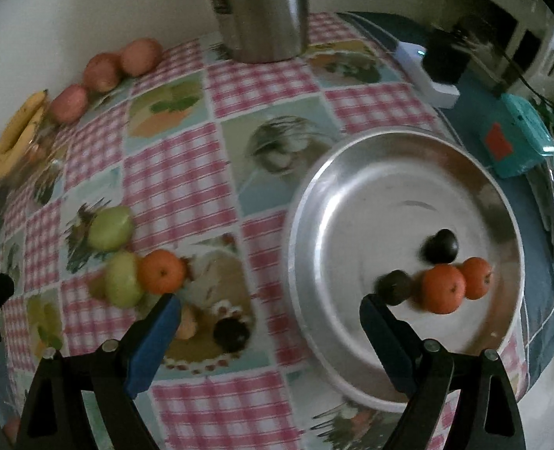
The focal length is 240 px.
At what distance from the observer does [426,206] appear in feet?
0.63

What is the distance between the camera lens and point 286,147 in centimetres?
22.2

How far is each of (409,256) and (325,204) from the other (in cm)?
8.7

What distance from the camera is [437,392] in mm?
45

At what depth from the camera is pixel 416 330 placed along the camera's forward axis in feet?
0.53

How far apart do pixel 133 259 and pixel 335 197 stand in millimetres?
178

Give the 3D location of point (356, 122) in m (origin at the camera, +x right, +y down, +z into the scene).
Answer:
(0.084, -0.108, 0.226)

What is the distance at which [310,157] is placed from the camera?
21.6 centimetres

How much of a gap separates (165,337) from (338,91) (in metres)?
0.28

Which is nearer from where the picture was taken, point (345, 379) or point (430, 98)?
point (345, 379)

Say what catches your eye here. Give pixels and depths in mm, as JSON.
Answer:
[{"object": "smaller orange fruit", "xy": [162, 271], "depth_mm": 166}, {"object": "white charger", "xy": [426, 76], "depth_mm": 214}, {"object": "round metal tray", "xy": [348, 181], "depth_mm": 197}, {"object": "dark fruit", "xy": [232, 335], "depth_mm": 155}]

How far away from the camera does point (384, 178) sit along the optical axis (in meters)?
0.20

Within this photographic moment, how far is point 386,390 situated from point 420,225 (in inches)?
5.57

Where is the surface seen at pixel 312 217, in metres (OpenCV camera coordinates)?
(0.027, -0.006, 0.181)

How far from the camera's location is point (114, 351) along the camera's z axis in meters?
0.06

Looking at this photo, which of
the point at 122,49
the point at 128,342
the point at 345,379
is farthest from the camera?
the point at 122,49

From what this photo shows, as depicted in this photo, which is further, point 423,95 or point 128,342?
point 423,95

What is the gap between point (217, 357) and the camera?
0.555 feet
